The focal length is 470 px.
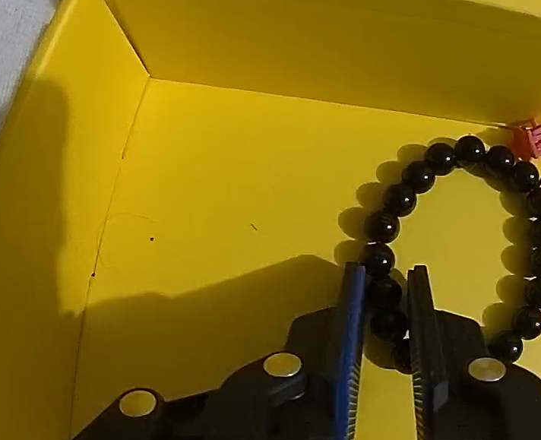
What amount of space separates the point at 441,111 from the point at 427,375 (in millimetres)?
90

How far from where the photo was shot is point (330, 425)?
0.233 feet

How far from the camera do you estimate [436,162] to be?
0.431ft

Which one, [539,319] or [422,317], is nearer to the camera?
[422,317]

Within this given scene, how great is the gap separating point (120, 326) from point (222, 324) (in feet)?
0.106

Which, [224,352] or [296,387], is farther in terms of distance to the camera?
[224,352]

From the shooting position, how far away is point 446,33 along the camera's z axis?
105 millimetres

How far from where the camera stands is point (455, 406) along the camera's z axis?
0.070m

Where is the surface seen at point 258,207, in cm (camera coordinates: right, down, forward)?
(-0.4, -0.4, 14.0)

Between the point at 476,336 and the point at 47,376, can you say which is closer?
the point at 476,336

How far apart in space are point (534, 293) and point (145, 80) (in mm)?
141

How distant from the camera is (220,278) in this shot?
13.6 cm

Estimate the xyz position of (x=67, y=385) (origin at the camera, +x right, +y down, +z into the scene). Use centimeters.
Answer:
(-6.4, 5.1, 12.9)

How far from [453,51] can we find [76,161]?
107mm

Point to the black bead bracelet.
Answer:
(538, 242)

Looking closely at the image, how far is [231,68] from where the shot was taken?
0.140 m

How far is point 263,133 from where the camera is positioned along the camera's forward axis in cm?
14.6

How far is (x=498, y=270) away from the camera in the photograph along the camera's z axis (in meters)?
0.126
